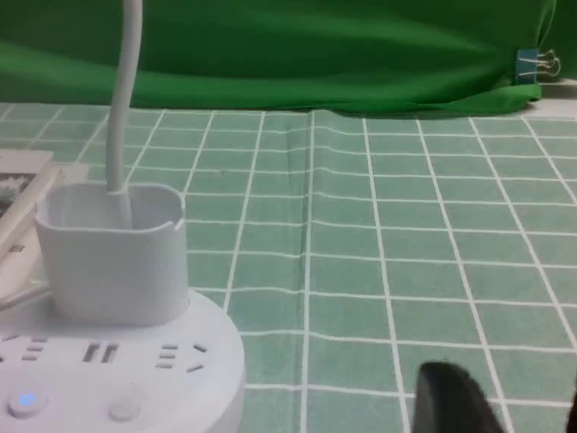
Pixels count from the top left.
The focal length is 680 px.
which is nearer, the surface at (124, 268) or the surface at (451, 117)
the surface at (124, 268)
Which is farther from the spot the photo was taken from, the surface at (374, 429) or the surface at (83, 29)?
the surface at (83, 29)
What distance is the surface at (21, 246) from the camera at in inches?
16.8 in
